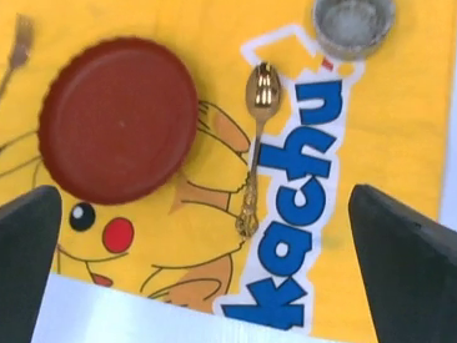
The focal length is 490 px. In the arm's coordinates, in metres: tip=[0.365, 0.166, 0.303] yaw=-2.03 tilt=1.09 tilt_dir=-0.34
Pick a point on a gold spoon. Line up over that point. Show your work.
Gold spoon: at (255, 142)
Where the gripper would land: (279, 219)
Gap right in the picture ≈ -0.022 m
Gap up in the picture ≈ 0.071 m
Picture right, in the arm's axes = (cos(yaw), sin(yaw)) = (cos(-2.03), sin(-2.03)) = (-0.443, -0.896)
Picture up, in the arm's axes = (-sin(yaw), cos(yaw)) = (0.896, -0.443)
Move = gap right · picture right + gap up · picture up = -0.022 · (-0.443, -0.896) + 0.071 · (0.896, -0.443) = (0.073, -0.012) m
New position = tip + move = (0.365, 0.166) + (0.073, -0.012) = (0.438, 0.154) m
Length of the move = √(0.073² + (-0.012)²) = 0.074 m
Lined up before the move (within 0.02 m)? 0.074 ≥ 0.02, so no
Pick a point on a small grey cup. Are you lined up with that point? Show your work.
Small grey cup: at (352, 16)
Where the gripper would land: (279, 219)
Gap right in the picture ≈ 0.073 m
Gap up in the picture ≈ 0.187 m
Picture right, in the arm's axes = (cos(yaw), sin(yaw)) = (cos(-2.03), sin(-2.03)) = (-0.443, -0.896)
Picture up, in the arm's axes = (-sin(yaw), cos(yaw)) = (0.896, -0.443)
Move = gap right · picture right + gap up · picture up = 0.073 · (-0.443, -0.896) + 0.187 · (0.896, -0.443) = (0.135, -0.148) m
New position = tip + move = (0.365, 0.166) + (0.135, -0.148) = (0.500, 0.018) m
Length of the move = √(0.135² + (-0.148)²) = 0.200 m
Lined up (within 0.02 m)? 0.200 ≥ 0.02, so no
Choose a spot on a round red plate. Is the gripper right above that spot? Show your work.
Round red plate: at (117, 119)
Where the gripper would land: (279, 219)
Gap right in the picture ≈ -0.162 m
Gap up in the picture ≈ 0.100 m
Picture right, in the arm's axes = (cos(yaw), sin(yaw)) = (cos(-2.03), sin(-2.03)) = (-0.443, -0.896)
Picture up, in the arm's axes = (-sin(yaw), cos(yaw)) = (0.896, -0.443)
Move = gap right · picture right + gap up · picture up = -0.162 · (-0.443, -0.896) + 0.100 · (0.896, -0.443) = (0.161, 0.101) m
New position = tip + move = (0.365, 0.166) + (0.161, 0.101) = (0.526, 0.267) m
Length of the move = √(0.161² + 0.101²) = 0.190 m
Lined up (within 0.02 m)? 0.190 ≥ 0.02, so no
